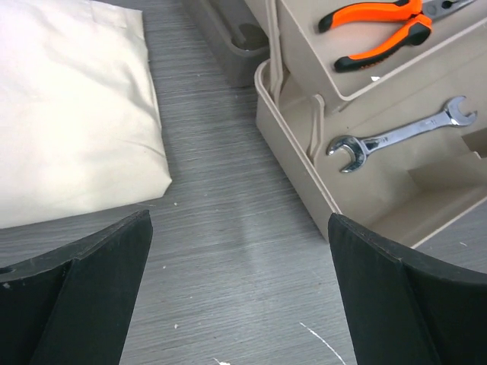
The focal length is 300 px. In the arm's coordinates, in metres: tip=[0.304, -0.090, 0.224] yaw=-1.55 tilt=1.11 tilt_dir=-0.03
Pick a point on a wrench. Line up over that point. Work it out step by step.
Wrench: at (450, 117)
Where the gripper would land: (219, 236)
Offset right in the picture ~ 0.308 m
Offset up in the picture ~ 0.164 m
Picture right, in the arm's axes = (cos(yaw), sin(yaw)) = (cos(-1.55), sin(-1.55)) = (0.021, -1.000)
Picture up, in the arm's axes = (-sin(yaw), cos(yaw)) = (1.000, 0.021)
Move = offset right * picture right + offset up * picture up = 0.308 * (0.021, -1.000) + 0.164 * (1.000, 0.021) = (0.170, -0.305) m
New position = tip + move = (0.304, -0.090) + (0.170, -0.305) = (0.474, -0.395) m
Distance to move = sqrt(0.170**2 + (-0.305)**2) = 0.349 m
Lined up already (within 0.02 m)? 0.349 >= 0.02, so no
